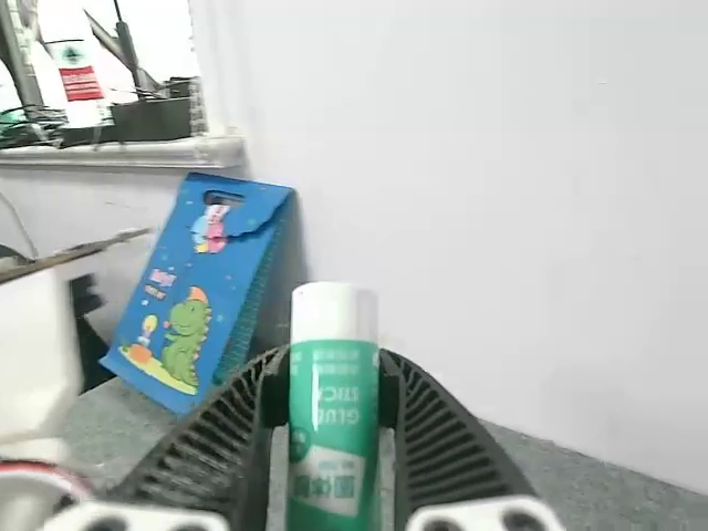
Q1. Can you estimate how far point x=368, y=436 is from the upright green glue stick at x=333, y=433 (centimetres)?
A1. About 0.9 centimetres, straight-line.

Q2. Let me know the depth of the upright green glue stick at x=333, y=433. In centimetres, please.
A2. Maybe 10.9 centimetres.

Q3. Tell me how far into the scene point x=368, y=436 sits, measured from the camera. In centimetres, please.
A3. Somewhere near 11.2 centimetres.

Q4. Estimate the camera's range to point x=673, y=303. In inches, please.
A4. It's 14.1 inches away.

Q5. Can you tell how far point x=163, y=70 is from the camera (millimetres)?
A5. The camera is 829 millimetres from point x=163, y=70.

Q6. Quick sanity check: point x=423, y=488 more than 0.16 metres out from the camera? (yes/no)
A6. No

